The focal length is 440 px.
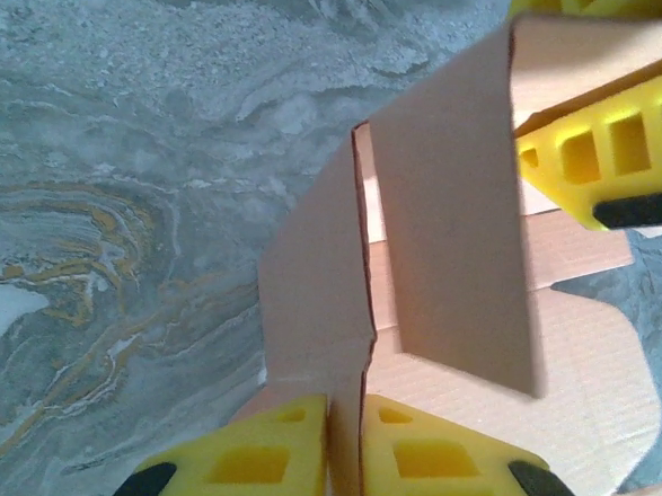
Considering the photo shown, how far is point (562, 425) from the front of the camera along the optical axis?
0.696 ft

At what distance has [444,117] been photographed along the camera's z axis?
6.2 centimetres

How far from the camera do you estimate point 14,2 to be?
165 mm

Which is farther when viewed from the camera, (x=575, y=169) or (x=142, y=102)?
(x=142, y=102)

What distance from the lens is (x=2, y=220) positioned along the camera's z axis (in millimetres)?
145

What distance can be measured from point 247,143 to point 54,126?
70 millimetres

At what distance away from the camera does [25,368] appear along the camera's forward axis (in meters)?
0.137

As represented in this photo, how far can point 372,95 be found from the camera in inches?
8.71

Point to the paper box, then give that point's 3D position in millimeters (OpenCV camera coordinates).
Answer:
(320, 283), at (-2, 8, 103)

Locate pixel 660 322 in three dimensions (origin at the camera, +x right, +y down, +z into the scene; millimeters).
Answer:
(201, 46, 264)

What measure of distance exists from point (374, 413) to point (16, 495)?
0.119m

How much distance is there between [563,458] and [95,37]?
0.908 ft

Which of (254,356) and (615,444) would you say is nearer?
(254,356)

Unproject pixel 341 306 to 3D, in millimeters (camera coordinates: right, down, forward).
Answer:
(2, 12, 91)

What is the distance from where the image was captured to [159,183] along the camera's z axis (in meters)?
0.168

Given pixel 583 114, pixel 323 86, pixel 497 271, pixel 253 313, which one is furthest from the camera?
pixel 323 86

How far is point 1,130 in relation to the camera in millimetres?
152

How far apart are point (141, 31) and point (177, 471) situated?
180 millimetres
